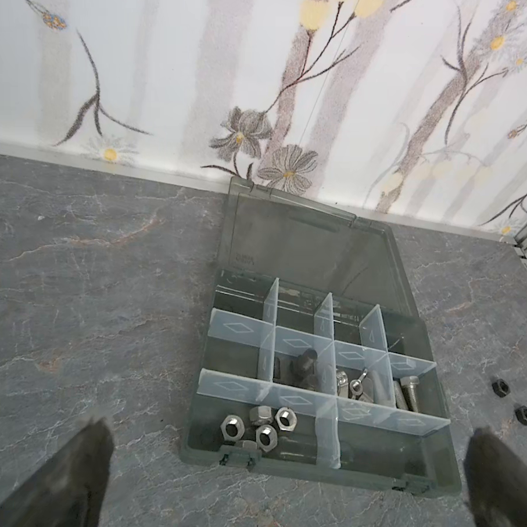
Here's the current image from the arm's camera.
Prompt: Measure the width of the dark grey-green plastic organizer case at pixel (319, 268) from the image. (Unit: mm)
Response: 280

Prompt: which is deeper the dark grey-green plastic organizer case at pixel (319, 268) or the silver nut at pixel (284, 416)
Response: dark grey-green plastic organizer case

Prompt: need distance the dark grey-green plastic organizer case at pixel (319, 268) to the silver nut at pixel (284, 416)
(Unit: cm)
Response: 22.2

